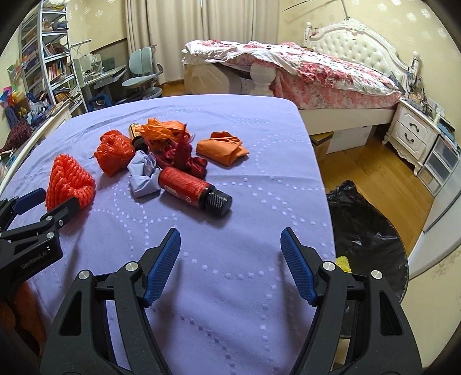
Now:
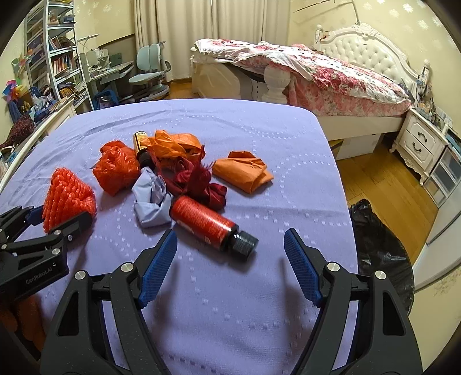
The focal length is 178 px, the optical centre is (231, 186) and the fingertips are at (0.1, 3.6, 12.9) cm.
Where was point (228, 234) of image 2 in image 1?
[204, 191]
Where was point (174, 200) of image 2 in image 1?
[162, 170]
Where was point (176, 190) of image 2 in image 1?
[164, 164]
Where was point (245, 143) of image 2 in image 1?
[226, 128]
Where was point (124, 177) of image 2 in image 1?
[120, 158]
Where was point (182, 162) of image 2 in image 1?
[170, 143]
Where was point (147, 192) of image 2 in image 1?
[140, 167]
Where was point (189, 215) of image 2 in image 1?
[173, 179]
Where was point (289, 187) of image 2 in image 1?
[263, 160]
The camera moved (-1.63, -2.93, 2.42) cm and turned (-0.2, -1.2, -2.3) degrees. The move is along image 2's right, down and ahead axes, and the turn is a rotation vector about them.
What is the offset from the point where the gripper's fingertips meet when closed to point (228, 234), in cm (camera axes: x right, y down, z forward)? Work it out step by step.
Same point in image 1: (204, 191)
Lens distortion: small
Without the rotation = (204, 191) rotated by (0.2, 1.2, 2.3) degrees = (208, 189)
Disparity in y = 189 − 234 = -45 px
Pixels from centre = 189 − 186 = 3 px
Depth = (focal length × move down − pixels from centre × move ahead) ÷ disparity = (178 × (-2.93) − 3 × 2.42) ÷ (-45) = (-521.54 − 7.26) ÷ (-45) = -528.8 ÷ (-45) = 11.8 cm
Right of the camera = (x − centre x) × depth ÷ focal length = (228 − 231) × 11.8 ÷ 178 = -0.2 cm
Down from the camera = (y − centre y) × depth ÷ focal length = (234 − 186) × 11.8 ÷ 178 = 3.2 cm
From the fingertips = (right, down, depth) − fingertips = (-0.2, 3.2, 11.8) − (0.1, 3.6, 12.9) = (-0.3, -0.4, -1.1) cm
If I closed now, would that point be between the fingertips? yes
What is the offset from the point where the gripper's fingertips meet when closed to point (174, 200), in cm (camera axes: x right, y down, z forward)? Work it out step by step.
Same point in image 1: (162, 170)
Lens distortion: small
Without the rotation = (162, 170) rotated by (0.2, 1.2, 2.3) degrees = (167, 167)
Disparity in y = 167 − 200 = -33 px
Pixels from centre = 167 − 186 = -19 px
Depth = (focal length × move down − pixels from centre × move ahead) ÷ disparity = (178 × (-2.93) − (-19) × 2.42) ÷ (-33) = (-521.54 − (-45.98)) ÷ (-33) = -475.56 ÷ (-33) = 14.4 cm
Right of the camera ≈ -4.8 cm
Down from the camera ≈ 1.1 cm
From the fingertips = (right, down, depth) − fingertips = (-4.8, 1.1, 14.4) − (0.1, 3.6, 12.9) = (-4.9, -2.5, 1.5) cm
If I closed now, would that point be between the fingertips? no
